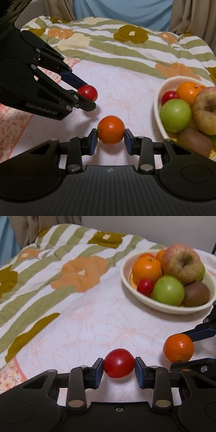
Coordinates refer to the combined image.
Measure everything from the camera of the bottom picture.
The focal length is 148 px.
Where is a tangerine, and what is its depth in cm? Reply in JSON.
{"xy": [178, 348], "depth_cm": 14.9}
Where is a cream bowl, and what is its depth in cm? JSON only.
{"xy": [164, 307], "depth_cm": 21.0}
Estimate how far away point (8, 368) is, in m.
0.19
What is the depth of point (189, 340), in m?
0.15
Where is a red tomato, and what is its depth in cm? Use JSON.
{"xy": [119, 363], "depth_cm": 13.9}
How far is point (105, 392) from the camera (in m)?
0.17
